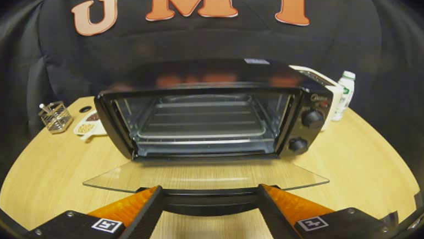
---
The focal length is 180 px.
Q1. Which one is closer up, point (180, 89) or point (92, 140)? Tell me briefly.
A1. That would be point (180, 89).

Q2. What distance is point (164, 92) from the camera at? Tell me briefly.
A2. The depth is 25.0 centimeters.

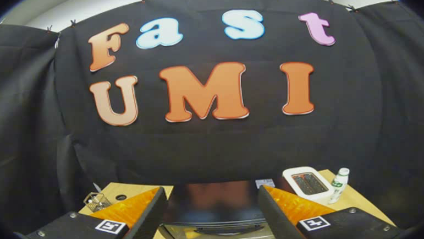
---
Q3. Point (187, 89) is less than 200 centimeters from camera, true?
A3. Yes

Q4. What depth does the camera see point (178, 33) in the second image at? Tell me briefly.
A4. Maybe 72.6 centimeters.

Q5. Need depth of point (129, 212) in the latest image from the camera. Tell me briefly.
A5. The depth is 9.7 centimeters.

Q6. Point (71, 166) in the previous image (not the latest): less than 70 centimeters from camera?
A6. Yes

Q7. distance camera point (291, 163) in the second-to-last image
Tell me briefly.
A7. It's about 37.7 centimeters away.

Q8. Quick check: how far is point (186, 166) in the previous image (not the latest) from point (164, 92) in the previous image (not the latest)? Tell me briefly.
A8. The distance is about 19.8 centimeters.

